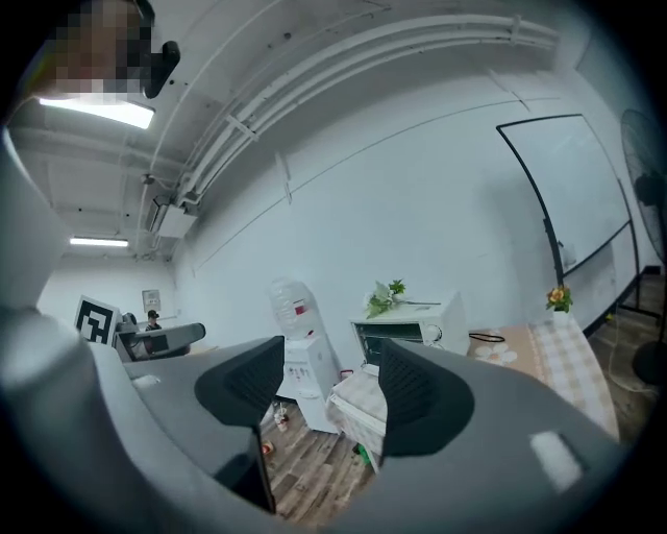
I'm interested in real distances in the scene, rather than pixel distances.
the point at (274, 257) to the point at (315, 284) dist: 0.52 m
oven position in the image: (401, 333)
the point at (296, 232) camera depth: 1.38 m
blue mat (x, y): blue mat not found
